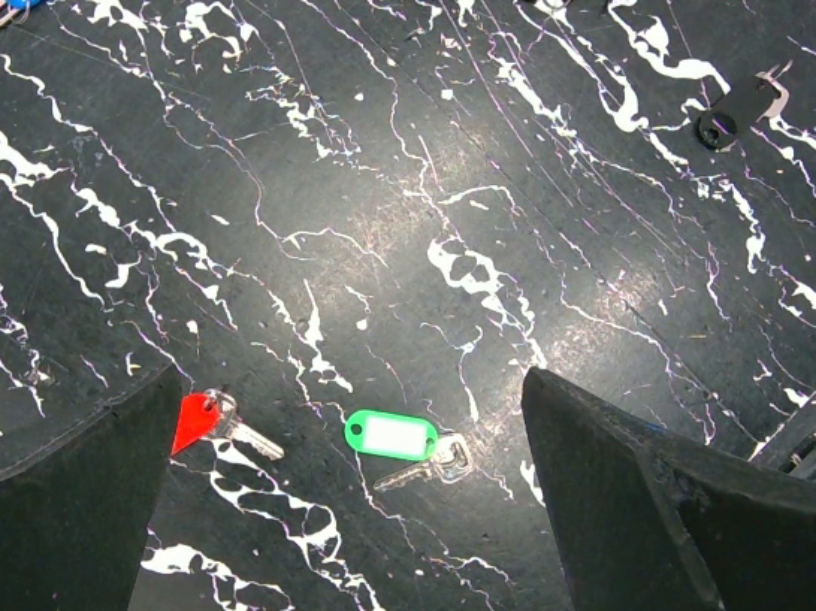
Prompt: Can you tell me if the green-tagged key near (374,432) is narrow enough for a gripper that opens to 0.05 metres? Return JSON.
Response: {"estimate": true}

Prompt: To put the green-tagged key near (374,432) where the red key near (198,420) is, should it go right or left in the photo? Return JSON.
Response: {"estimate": "left"}

